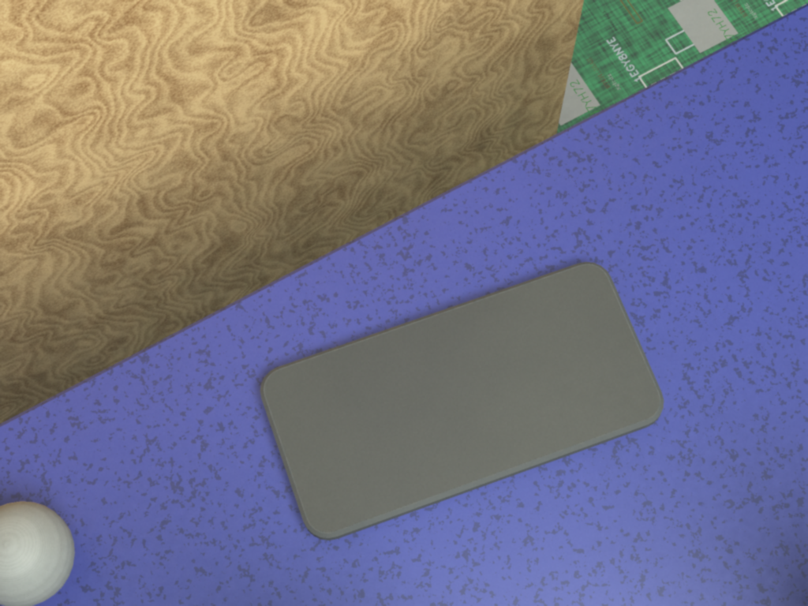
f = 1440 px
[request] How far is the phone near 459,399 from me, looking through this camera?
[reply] 581 millimeters
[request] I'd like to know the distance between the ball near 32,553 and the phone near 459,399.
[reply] 175 millimeters
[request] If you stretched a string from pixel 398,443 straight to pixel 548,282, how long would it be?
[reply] 93 millimeters
